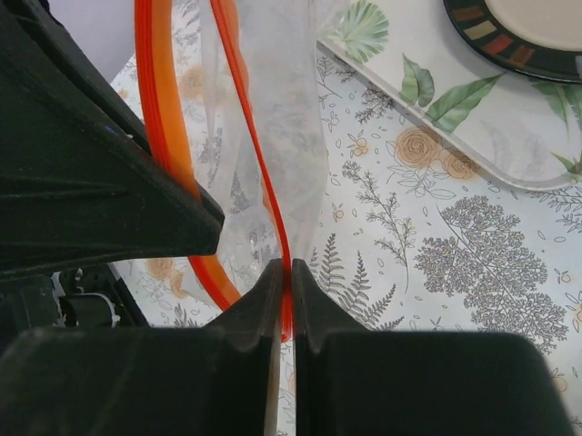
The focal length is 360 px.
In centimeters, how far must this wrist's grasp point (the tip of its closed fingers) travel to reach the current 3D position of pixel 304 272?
2.6

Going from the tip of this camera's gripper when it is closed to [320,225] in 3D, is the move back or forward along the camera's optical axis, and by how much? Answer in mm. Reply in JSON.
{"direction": "forward", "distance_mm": 197}

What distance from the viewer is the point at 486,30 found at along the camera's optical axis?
0.29 metres

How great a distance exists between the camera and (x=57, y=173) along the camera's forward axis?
0.300ft

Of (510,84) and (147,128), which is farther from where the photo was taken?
(510,84)

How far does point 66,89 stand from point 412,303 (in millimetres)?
289

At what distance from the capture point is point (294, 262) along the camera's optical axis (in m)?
0.14

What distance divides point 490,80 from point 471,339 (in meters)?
0.34

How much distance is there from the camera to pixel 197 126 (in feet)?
1.39

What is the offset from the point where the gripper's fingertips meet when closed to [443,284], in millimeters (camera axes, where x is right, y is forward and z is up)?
(128, 148, -33)

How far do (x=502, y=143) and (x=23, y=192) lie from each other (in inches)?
12.64

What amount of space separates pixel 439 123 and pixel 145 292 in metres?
0.36

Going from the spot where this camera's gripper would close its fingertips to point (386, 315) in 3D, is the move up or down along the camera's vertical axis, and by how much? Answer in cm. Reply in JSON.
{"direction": "down", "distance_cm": 6.3}

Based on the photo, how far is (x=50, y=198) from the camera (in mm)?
94

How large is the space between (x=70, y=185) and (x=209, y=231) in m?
0.04

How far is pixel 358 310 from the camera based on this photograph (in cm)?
32.0

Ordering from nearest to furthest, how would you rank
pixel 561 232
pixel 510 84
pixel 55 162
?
pixel 55 162 < pixel 561 232 < pixel 510 84

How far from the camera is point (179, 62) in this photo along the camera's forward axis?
1.478ft

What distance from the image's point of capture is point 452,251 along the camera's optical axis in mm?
299

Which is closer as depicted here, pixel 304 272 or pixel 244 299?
pixel 244 299

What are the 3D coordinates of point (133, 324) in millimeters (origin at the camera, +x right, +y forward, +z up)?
(-182, 409, -119)

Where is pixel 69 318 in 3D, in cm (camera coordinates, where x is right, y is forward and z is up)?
(-23.2, 36.9, -10.1)

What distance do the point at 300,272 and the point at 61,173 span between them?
7.6cm

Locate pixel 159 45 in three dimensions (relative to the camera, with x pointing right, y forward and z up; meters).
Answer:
(-0.035, 0.095, 0.047)

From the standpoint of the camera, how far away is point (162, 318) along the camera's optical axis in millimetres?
400

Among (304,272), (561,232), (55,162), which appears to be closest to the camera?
(55,162)
